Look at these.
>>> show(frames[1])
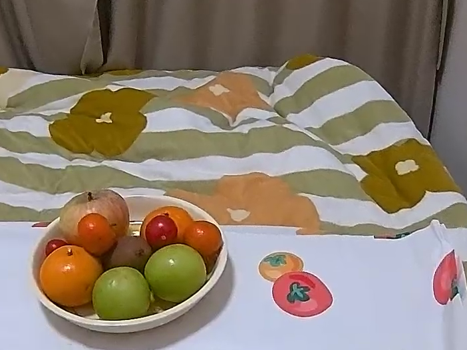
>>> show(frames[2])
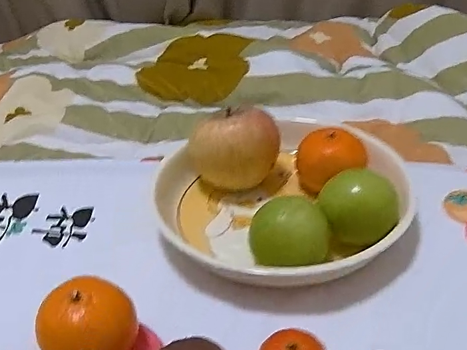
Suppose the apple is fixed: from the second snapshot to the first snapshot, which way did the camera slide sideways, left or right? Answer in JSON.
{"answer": "right"}

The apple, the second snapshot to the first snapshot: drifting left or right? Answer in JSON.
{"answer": "left"}

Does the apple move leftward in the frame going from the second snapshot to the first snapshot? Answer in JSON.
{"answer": "yes"}

